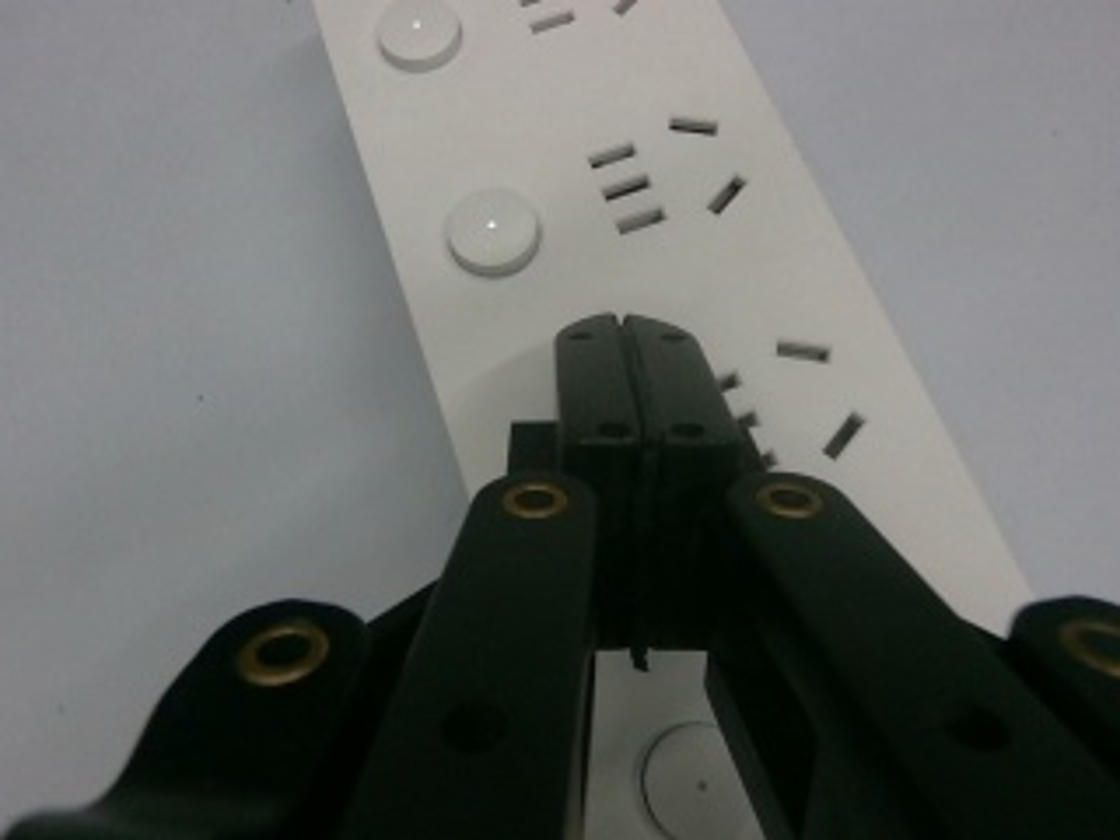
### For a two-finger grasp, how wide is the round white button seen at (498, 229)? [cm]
1.5 cm

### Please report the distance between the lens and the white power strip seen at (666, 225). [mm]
122 mm

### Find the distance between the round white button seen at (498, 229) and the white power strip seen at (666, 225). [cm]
2.7 cm

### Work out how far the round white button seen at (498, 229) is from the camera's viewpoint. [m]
0.121 m

